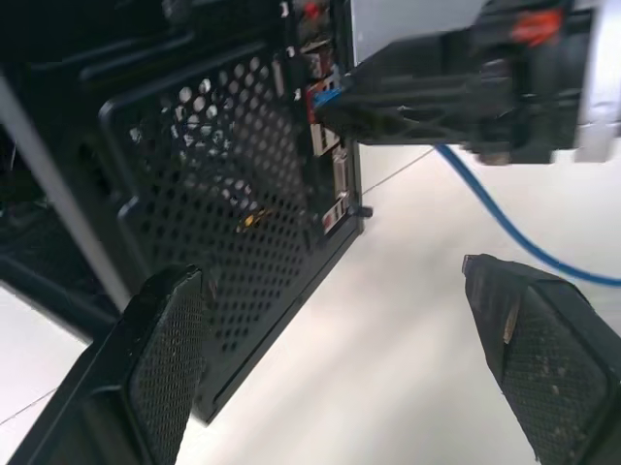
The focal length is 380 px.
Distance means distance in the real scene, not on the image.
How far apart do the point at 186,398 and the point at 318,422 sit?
0.137 m

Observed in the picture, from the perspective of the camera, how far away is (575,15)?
0.381ft

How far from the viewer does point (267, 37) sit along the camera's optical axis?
0.173 m

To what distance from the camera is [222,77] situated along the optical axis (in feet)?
0.518

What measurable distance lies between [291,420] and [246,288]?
7.4cm

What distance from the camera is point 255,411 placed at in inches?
8.16

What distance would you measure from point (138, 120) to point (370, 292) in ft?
0.618

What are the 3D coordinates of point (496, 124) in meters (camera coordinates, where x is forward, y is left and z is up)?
(0.141, -0.069, 0.041)

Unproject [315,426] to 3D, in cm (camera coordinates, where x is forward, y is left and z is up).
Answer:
(19.6, -0.2, -9.9)

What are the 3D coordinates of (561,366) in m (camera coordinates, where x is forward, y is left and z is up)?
(0.065, -0.043, -0.023)

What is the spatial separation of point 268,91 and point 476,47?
0.093 m

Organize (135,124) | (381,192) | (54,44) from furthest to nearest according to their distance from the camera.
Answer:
(381,192)
(135,124)
(54,44)

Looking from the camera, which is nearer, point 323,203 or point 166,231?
point 166,231

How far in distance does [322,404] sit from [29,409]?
0.576 ft

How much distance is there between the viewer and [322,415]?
0.659 feet

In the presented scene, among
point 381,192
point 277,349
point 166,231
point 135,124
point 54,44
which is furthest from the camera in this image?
point 381,192

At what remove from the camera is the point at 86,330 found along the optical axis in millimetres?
268

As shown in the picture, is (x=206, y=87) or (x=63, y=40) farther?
(x=206, y=87)

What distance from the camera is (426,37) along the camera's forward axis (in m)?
0.174

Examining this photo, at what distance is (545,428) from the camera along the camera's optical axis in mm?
69

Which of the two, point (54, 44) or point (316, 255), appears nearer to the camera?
point (54, 44)

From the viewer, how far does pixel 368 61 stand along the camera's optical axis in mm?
188

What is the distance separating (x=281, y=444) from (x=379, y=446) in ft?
0.159
